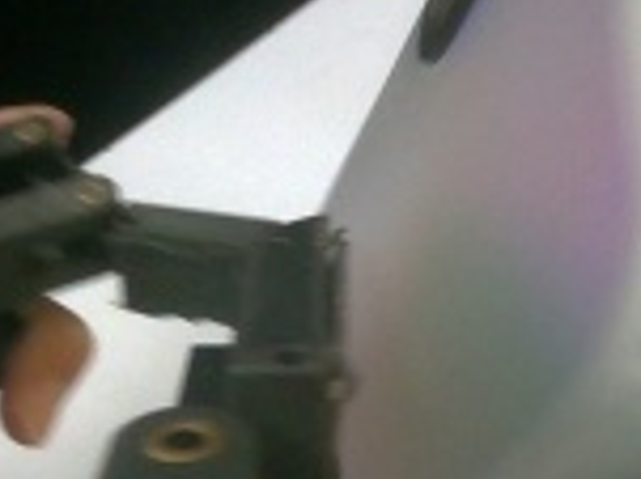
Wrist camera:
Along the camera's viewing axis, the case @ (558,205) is 2.8 in out.
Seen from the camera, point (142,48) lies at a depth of 43.4 in.
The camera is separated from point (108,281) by 17.1 in.
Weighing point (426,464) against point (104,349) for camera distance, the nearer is point (426,464).
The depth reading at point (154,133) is 20.5 in.
